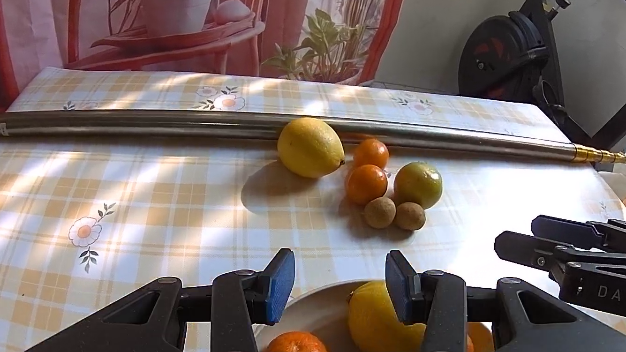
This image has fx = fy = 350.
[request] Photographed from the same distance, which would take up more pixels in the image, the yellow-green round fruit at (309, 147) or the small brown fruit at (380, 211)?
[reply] the yellow-green round fruit
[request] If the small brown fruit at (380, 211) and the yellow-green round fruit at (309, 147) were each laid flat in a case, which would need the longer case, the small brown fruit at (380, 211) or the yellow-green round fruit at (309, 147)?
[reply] the yellow-green round fruit
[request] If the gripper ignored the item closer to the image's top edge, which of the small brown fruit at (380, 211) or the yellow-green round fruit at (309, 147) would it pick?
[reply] the small brown fruit
